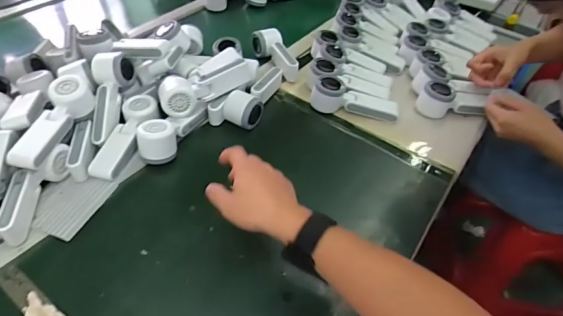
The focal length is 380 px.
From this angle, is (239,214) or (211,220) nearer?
(239,214)

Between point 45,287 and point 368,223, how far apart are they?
48.7 cm

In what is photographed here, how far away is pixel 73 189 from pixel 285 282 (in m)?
0.34

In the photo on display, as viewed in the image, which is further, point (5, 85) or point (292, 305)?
point (5, 85)

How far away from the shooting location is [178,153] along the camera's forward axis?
63.9 centimetres

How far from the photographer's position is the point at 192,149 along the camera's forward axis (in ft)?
2.15

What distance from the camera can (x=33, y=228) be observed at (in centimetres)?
50.5

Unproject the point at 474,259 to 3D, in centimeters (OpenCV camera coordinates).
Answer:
(52.1, 27.4, 105.1)

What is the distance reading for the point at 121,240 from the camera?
505 millimetres

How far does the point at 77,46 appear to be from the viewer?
0.68 metres

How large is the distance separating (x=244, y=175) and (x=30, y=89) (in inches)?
17.47

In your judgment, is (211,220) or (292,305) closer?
(292,305)

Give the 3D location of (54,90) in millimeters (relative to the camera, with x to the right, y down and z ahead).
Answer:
(-349, -103, 571)

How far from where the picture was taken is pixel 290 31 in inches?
47.55

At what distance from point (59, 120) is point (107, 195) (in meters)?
0.13

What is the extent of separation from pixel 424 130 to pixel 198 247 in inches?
18.84

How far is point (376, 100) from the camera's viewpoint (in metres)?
0.74

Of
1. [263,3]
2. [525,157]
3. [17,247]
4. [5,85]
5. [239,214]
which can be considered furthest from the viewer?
[263,3]

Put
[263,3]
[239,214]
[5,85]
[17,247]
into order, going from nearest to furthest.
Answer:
[239,214], [17,247], [5,85], [263,3]

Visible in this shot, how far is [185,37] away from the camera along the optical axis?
76.8 centimetres

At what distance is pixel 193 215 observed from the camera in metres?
0.54

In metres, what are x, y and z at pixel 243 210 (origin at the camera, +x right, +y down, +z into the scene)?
(-0.043, 0.059, 0.431)

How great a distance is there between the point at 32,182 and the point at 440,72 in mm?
710
